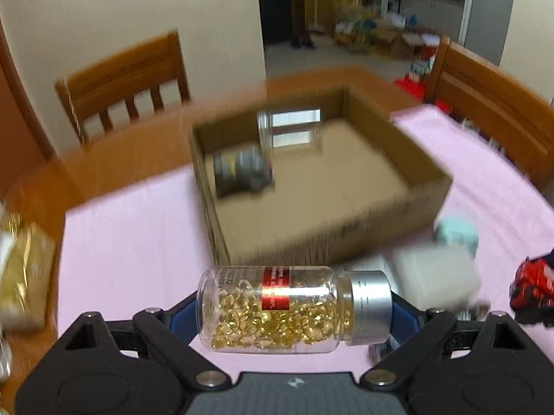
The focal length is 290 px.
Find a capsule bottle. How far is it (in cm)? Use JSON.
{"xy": [284, 308], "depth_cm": 11.8}
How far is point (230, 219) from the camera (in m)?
0.33
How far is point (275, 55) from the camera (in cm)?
278.4
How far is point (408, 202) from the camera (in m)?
0.26
